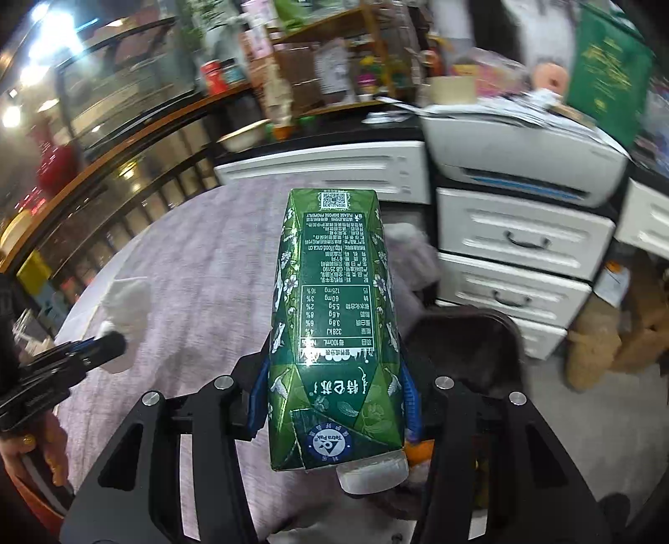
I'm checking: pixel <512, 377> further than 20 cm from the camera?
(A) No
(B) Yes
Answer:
(B) Yes
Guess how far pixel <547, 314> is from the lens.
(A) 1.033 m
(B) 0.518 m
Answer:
(B) 0.518 m
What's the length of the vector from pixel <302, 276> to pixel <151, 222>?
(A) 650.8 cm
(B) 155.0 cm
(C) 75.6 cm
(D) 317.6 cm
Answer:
(B) 155.0 cm
